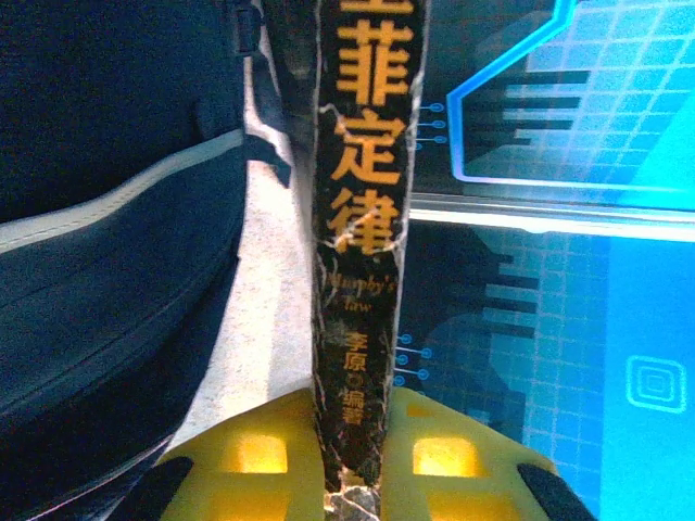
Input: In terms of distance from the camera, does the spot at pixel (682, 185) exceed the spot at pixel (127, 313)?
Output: yes
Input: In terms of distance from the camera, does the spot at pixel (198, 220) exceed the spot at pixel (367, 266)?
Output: yes
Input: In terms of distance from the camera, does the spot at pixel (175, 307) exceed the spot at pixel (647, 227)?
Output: no
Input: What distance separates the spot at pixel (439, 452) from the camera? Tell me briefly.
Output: Estimated at 2.8 inches.
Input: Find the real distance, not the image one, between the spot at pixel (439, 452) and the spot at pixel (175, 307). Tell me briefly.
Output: Looks like 6.6 inches.
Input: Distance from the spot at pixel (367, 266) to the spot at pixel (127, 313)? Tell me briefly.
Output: I get 5.8 inches.
